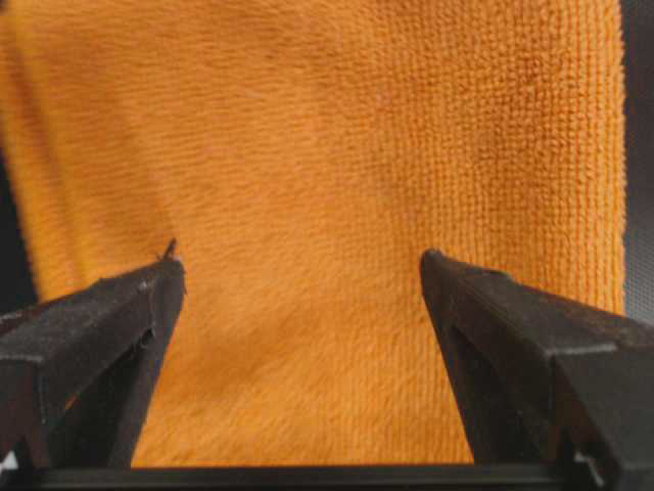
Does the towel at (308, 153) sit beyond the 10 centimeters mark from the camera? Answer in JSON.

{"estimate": true}

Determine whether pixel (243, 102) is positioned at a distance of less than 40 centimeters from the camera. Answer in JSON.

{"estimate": true}

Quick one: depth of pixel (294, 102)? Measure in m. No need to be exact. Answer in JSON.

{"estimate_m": 0.19}

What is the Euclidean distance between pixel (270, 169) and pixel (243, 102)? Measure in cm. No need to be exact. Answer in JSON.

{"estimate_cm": 2}

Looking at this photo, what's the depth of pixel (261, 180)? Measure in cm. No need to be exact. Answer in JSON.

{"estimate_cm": 20}

